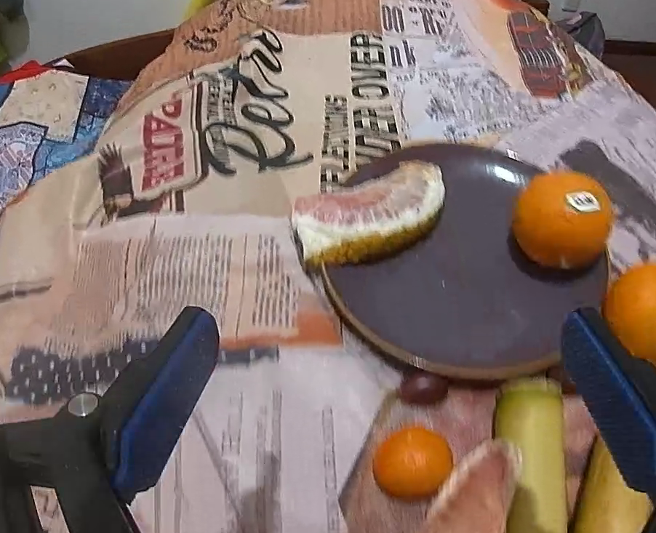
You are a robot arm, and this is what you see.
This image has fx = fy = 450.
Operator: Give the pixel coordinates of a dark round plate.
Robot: [462, 301]
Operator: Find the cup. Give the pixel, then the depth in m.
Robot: I can't see the cup here.
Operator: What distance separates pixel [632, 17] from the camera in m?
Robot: About 1.471 metres
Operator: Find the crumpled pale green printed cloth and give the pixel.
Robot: I can't find the crumpled pale green printed cloth in this picture.
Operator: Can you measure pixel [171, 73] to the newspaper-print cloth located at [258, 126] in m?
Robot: About 0.242 metres
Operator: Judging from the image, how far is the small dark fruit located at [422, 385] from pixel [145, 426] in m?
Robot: About 0.170 metres
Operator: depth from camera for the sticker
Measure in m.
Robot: About 0.235 metres
